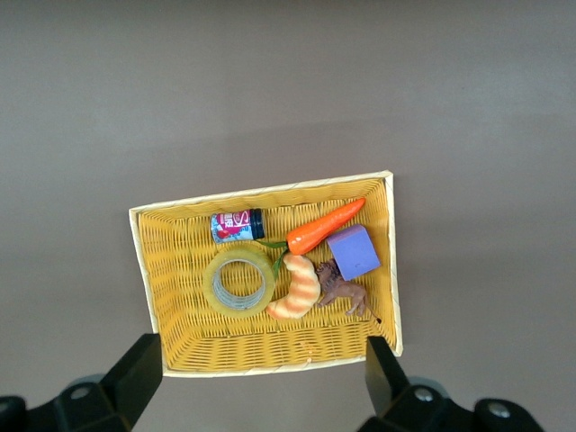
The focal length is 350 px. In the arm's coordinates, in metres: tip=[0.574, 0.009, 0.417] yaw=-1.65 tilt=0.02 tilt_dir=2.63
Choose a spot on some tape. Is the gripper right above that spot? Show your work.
Tape: pixel (237, 306)
Spot straight below the gripper: (283, 219)
Offset right in the image ≈ -0.076 m
Offset up in the image ≈ -0.134 m
Image right, in the arm's axes = (cos(yaw), sin(yaw)) = (cos(-1.65), sin(-1.65)) = (-0.079, -0.997)
Image up, in the arm's axes = (-sin(yaw), cos(yaw)) = (0.997, -0.079)
Move = offset right × image right + offset up × image up = -0.076 × (-0.079, -0.997) + (-0.134) × (0.997, -0.079) = (-0.128, 0.086) m
New position = tip + move = (0.574, 0.009) + (-0.128, 0.086) = (0.446, 0.095) m
Distance to move = √((-0.128)² + 0.086²) = 0.154 m
Lined up (within 0.02 m)? 0.154 ≥ 0.02, so no
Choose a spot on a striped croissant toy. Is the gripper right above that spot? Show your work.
Striped croissant toy: pixel (302, 296)
Spot straight below the gripper: (283, 219)
Offset right in the image ≈ 0.030 m
Offset up in the image ≈ -0.120 m
Image right, in the arm's axes = (cos(yaw), sin(yaw)) = (cos(-1.65), sin(-1.65)) = (-0.079, -0.997)
Image up, in the arm's axes = (-sin(yaw), cos(yaw)) = (0.997, -0.079)
Move = offset right × image right + offset up × image up = 0.030 × (-0.079, -0.997) + (-0.120) × (0.997, -0.079) = (-0.122, -0.020) m
New position = tip + move = (0.574, 0.009) + (-0.122, -0.020) = (0.452, -0.011) m
Distance to move = √((-0.122)² + (-0.020)²) = 0.124 m
Lined up (within 0.02 m)? 0.124 ≥ 0.02, so no
